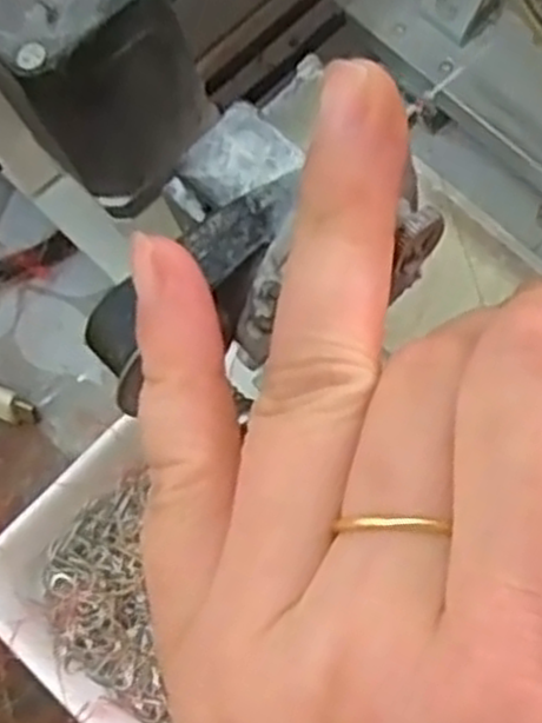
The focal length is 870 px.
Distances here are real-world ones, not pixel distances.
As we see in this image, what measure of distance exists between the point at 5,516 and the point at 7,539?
3.7cm

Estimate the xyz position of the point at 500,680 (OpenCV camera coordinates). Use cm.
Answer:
(2.6, 3.6, 9.1)

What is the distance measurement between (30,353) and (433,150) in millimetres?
149

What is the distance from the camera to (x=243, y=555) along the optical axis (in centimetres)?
12.0

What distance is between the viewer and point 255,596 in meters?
0.117

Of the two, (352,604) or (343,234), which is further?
(343,234)

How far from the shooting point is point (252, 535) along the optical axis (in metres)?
0.120

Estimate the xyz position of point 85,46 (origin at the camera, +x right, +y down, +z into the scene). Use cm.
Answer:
(-3.9, -6.8, 20.8)

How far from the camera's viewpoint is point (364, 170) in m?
0.125

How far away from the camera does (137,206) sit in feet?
0.837

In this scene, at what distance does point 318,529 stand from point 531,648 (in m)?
0.035

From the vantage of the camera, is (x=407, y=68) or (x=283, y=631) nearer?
(x=283, y=631)

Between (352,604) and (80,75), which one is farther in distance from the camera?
(80,75)

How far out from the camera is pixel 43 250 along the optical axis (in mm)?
310

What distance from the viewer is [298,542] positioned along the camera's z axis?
0.117 meters

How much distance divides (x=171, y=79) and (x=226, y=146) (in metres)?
0.070

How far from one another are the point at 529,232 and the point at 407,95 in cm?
5.9

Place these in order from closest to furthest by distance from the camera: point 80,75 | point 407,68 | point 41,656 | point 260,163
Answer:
point 260,163 → point 80,75 → point 41,656 → point 407,68

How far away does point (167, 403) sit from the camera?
0.131m

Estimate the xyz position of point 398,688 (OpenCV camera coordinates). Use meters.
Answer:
(0.015, 0.038, 0.097)

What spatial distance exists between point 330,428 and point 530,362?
3.1 centimetres

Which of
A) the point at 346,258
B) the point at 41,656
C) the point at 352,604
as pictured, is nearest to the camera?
the point at 352,604

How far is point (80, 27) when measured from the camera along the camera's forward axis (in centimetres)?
20.8
